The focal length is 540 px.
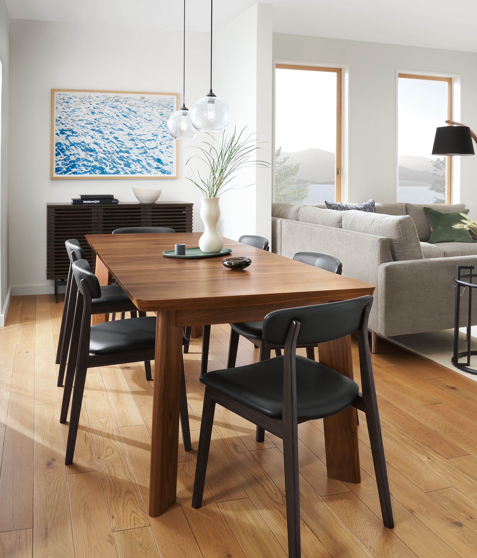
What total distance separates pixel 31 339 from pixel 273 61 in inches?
164

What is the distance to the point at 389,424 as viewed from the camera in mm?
2569

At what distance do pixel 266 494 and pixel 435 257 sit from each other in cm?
376

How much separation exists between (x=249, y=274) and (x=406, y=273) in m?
1.50

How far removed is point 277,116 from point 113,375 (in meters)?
4.15

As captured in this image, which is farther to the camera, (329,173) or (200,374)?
(329,173)

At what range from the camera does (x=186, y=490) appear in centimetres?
203

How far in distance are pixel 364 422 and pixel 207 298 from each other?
4.11ft

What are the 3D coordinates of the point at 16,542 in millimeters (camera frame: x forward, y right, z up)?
(1717, -704, -837)

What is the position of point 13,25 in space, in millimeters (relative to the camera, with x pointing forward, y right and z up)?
(5379, -2236, 2521)

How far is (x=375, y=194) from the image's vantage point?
673cm

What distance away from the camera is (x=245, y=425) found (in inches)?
102

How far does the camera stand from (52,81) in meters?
5.57

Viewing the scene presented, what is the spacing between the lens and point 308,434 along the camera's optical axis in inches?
98.9

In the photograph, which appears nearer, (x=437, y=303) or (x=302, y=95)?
(x=437, y=303)

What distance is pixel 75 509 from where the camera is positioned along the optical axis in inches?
74.8

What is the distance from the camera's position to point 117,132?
5826mm

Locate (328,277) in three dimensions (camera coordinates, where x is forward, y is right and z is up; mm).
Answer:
(2278, 381, 7)

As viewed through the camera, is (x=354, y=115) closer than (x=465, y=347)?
No

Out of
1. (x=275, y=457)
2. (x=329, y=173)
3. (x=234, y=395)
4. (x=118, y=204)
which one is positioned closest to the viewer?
(x=234, y=395)

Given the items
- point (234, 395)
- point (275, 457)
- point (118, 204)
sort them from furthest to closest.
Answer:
point (118, 204), point (275, 457), point (234, 395)

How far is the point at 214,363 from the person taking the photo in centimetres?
347

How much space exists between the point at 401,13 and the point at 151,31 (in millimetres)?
2594
